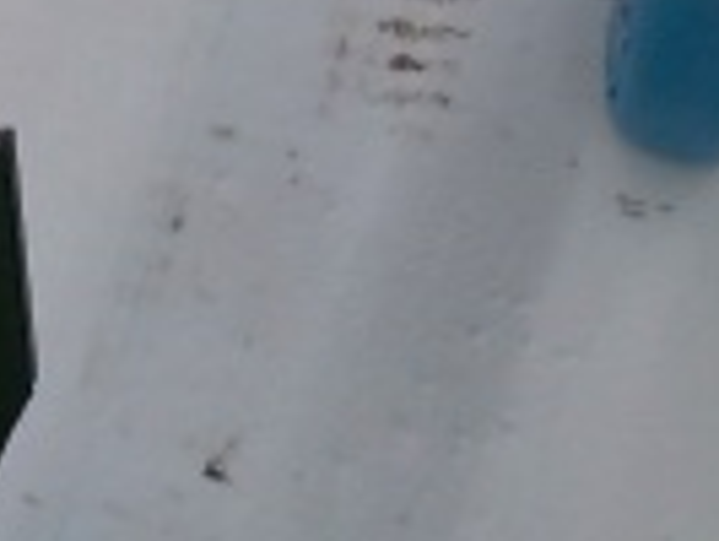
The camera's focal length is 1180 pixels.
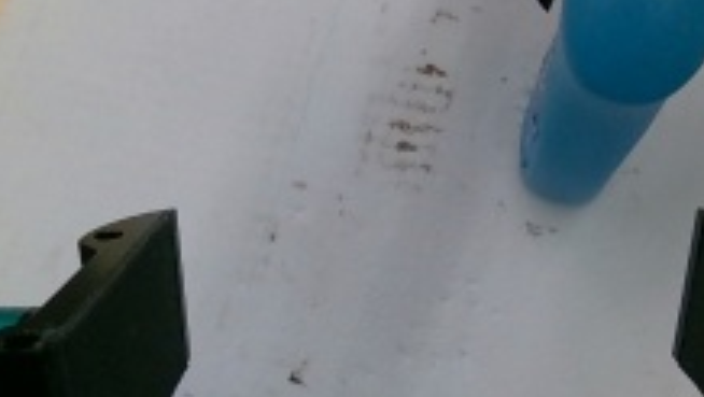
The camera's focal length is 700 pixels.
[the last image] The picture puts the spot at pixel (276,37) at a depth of 40.8 cm.
